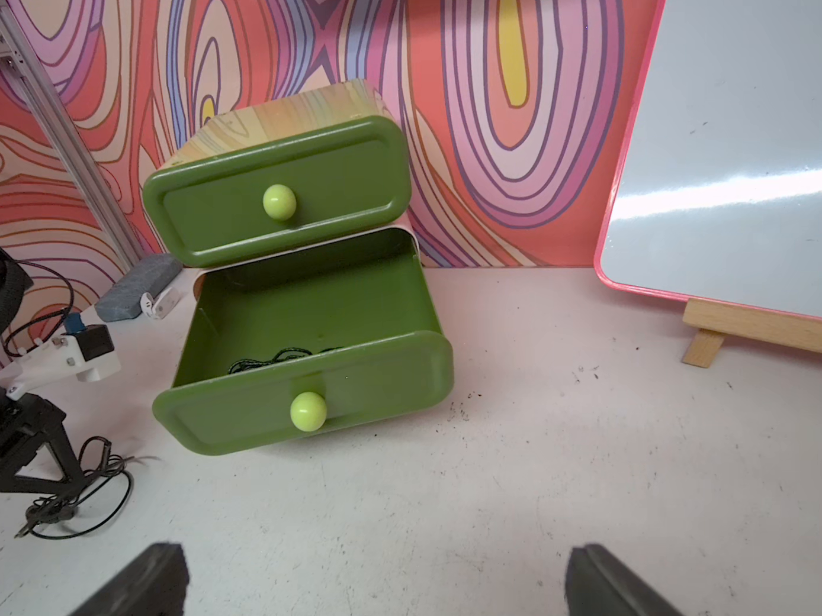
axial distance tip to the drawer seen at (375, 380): 170 mm
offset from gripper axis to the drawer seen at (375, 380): left 7 mm, then down 56 mm
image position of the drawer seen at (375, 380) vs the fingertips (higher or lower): higher
